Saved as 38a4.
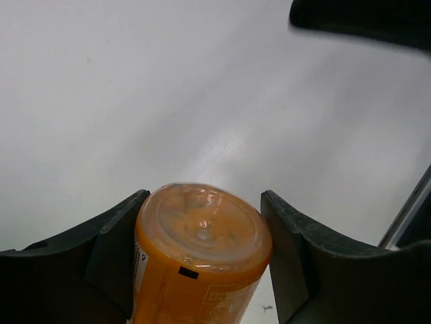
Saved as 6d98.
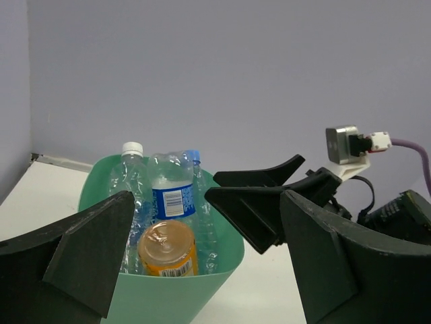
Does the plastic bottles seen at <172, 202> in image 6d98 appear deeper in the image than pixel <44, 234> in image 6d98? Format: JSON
{"answer": true}
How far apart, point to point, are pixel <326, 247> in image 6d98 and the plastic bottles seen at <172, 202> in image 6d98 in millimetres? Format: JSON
{"answer_mm": 306}
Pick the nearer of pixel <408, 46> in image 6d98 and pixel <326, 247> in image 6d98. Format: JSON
{"answer": "pixel <326, 247> in image 6d98"}
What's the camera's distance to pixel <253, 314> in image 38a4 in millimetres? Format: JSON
{"answer_mm": 334}
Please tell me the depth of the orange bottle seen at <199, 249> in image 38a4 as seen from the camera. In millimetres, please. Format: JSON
{"answer_mm": 93}
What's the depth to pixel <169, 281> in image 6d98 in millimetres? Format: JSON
{"answer_mm": 275}
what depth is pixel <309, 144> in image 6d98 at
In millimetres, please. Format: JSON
{"answer_mm": 772}
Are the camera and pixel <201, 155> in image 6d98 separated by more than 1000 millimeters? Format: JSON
{"answer": false}
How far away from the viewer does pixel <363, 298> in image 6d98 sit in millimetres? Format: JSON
{"answer_mm": 66}
